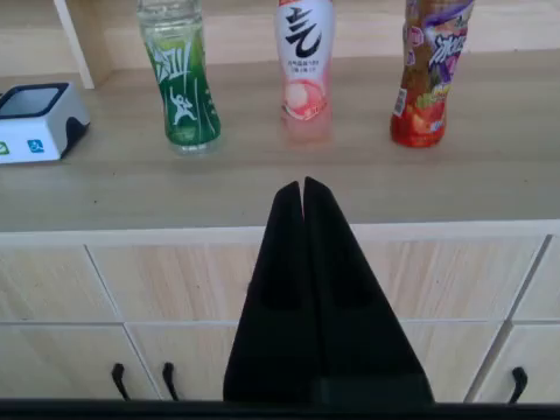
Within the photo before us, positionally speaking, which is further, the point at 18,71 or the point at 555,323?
the point at 18,71

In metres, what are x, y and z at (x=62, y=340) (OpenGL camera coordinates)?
(-0.290, -0.174, -0.503)

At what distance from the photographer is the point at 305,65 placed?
41.2 cm

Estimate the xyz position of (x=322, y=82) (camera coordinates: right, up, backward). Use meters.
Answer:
(0.048, 0.143, -0.434)

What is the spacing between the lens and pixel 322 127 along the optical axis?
0.480m

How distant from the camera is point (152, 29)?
0.374 metres

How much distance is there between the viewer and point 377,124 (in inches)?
19.78

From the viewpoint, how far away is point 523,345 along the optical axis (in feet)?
1.699

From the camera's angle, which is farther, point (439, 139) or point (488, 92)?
point (488, 92)

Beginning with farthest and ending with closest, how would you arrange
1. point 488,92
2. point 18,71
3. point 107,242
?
1. point 18,71
2. point 488,92
3. point 107,242

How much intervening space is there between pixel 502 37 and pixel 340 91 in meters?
0.384

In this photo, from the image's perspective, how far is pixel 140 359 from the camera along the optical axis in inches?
21.01

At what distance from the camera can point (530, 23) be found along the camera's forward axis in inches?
27.76

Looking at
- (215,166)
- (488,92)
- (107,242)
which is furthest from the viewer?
(488,92)

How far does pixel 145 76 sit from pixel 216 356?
47.5 centimetres

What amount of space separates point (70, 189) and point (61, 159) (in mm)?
74

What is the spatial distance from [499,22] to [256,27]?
44.6cm

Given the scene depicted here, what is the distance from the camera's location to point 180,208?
1.274 feet

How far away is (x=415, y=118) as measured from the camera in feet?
1.448

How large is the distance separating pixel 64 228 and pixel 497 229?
1.379ft

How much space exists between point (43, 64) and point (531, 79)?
0.883 meters

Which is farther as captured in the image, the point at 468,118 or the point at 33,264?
the point at 468,118

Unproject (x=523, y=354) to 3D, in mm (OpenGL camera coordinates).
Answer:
(337, -200, -532)
